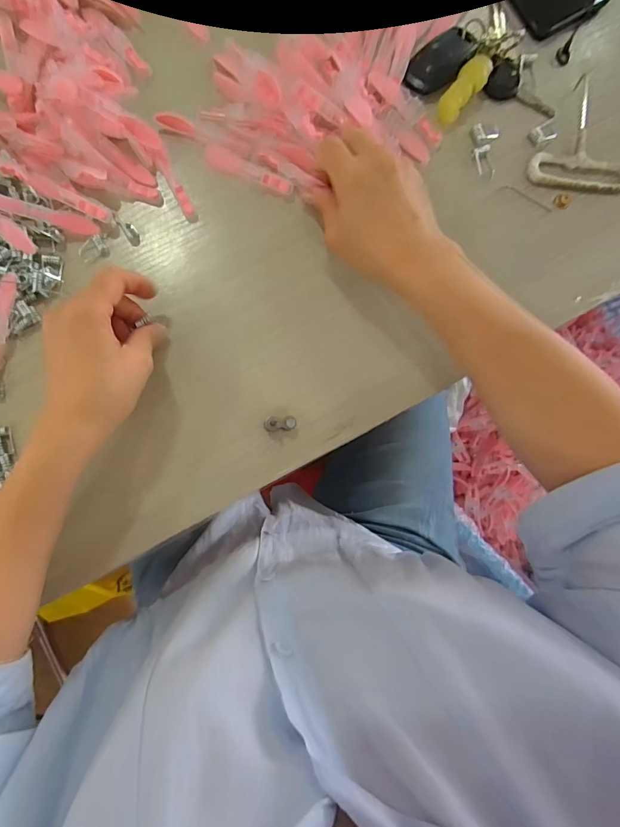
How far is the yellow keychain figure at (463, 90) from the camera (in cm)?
34.1
